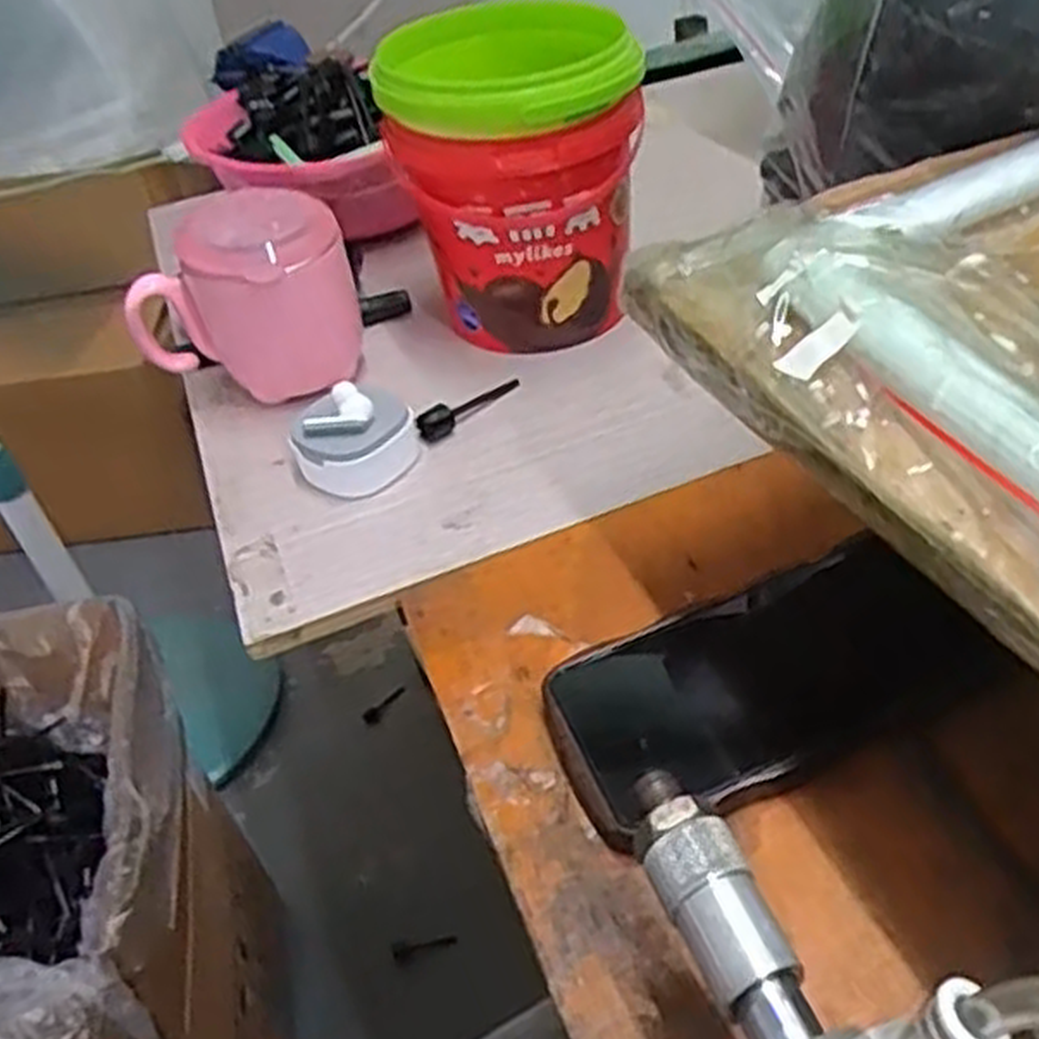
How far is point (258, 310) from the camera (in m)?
0.506
